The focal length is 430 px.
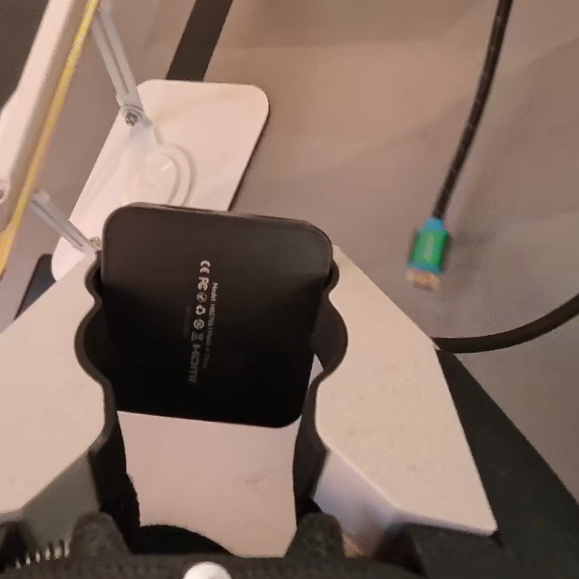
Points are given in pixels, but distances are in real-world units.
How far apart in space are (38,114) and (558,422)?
321mm

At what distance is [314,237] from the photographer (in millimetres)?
113

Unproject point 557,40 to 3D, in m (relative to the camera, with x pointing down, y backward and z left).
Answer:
(-0.166, -0.326, -0.171)

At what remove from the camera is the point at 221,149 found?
370 mm

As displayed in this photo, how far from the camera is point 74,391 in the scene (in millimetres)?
74

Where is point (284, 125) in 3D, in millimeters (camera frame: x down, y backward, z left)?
(-138, -365, 9)

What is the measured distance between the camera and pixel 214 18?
1.388 feet

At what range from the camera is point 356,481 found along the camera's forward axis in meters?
0.068

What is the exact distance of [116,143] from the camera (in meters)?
0.407

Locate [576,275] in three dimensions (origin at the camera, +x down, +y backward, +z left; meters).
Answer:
(-0.009, -0.282, -0.159)

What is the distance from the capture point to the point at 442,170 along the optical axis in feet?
1.049

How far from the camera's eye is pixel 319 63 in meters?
0.373

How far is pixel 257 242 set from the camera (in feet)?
0.363
